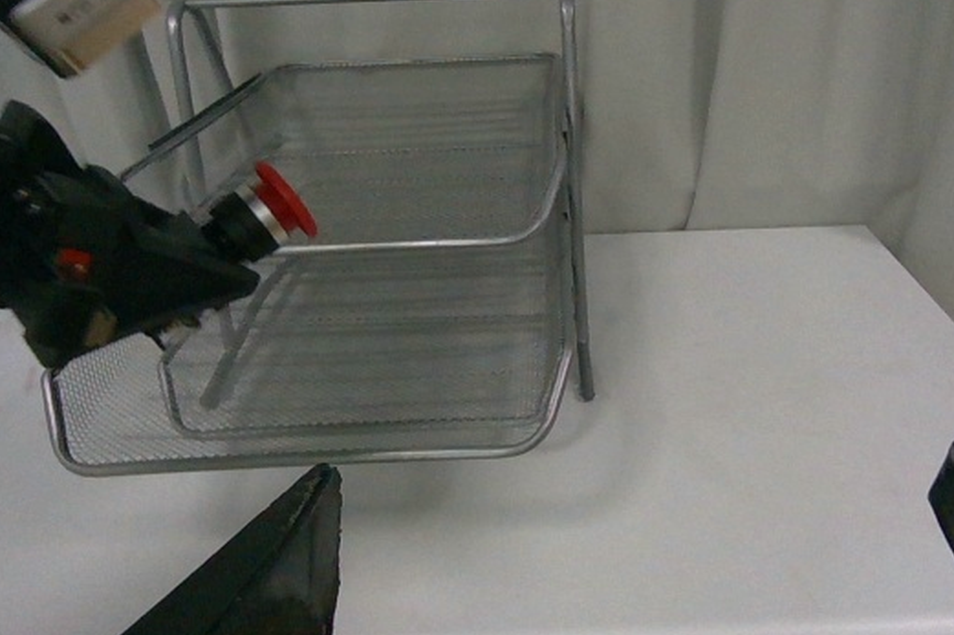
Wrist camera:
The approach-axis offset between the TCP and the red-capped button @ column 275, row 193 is 20.6cm.
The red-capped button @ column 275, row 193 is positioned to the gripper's left.
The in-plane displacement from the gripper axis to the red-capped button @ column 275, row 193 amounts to 12.2cm left and 4.1cm down.
